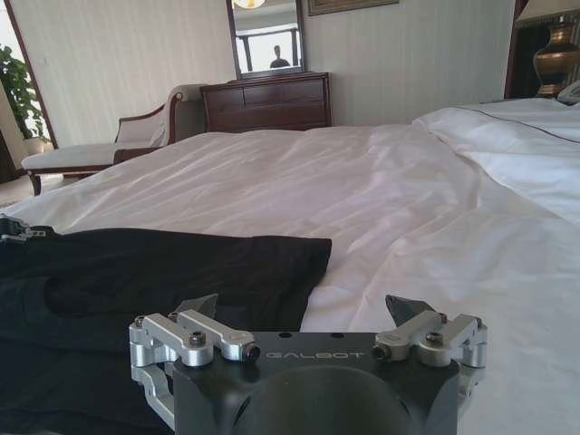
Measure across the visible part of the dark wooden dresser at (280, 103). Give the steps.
True size: about 113.5 cm
Opposite edges: (205, 112), (329, 98)
Size in the image = sqrt((329 - 205)^2 + (112 - 98)^2) = 125 px
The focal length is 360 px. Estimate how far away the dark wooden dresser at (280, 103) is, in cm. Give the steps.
Depth = focal length * true size / size in the image = 360 * 113.5 / 125 = 326.9 cm
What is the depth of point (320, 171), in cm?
89.8
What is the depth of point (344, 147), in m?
1.168
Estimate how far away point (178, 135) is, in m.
3.192
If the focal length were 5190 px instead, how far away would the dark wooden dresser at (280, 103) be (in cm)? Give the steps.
Depth = focal length * true size / size in the image = 5190 * 113.5 / 125 = 4712.5 cm
